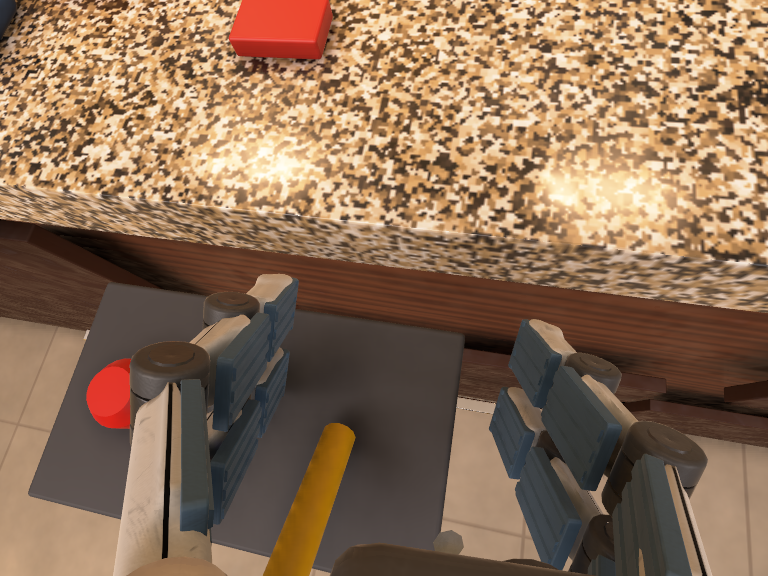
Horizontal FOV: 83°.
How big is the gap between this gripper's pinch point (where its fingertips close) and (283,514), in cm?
6.6

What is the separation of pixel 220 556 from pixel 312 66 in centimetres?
113.9

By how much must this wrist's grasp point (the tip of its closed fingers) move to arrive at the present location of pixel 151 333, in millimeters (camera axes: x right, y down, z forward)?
(-104, -11, 38)

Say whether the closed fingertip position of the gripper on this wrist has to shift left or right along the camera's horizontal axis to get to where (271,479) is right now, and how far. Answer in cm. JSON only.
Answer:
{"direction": "left", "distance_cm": 4.7}

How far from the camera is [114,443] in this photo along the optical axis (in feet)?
0.562

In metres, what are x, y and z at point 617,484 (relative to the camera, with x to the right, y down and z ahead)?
(0.052, 0.044, 0.097)

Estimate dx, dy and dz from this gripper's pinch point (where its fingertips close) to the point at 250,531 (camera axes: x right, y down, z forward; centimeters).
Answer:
(-5.3, 5.6, 0.9)

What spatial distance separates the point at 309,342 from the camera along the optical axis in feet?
0.571

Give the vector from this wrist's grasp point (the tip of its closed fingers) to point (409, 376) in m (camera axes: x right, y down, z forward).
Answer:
(0.004, 0.003, 0.018)

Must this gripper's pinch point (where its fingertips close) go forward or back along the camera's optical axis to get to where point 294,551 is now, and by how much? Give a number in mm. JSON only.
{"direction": "back", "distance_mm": 29}

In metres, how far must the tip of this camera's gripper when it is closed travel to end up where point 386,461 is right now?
0.034

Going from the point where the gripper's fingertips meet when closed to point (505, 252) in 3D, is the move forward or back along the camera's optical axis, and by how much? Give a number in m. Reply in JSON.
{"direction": "forward", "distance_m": 0.077}

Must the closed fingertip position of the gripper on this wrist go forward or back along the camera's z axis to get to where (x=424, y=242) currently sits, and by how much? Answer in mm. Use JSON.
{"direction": "forward", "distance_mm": 83}

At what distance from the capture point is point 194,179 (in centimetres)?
24.4

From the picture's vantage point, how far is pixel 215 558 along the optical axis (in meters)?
1.028

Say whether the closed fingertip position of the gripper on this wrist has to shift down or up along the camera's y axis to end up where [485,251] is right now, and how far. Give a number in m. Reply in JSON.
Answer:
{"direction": "up", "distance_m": 0.050}

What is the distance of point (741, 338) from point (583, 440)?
1.380 feet

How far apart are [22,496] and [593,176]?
1.516m

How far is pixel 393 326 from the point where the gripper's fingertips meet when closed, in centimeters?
3.0

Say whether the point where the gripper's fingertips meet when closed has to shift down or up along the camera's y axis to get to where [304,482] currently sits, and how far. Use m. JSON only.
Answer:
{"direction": "down", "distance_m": 0.030}
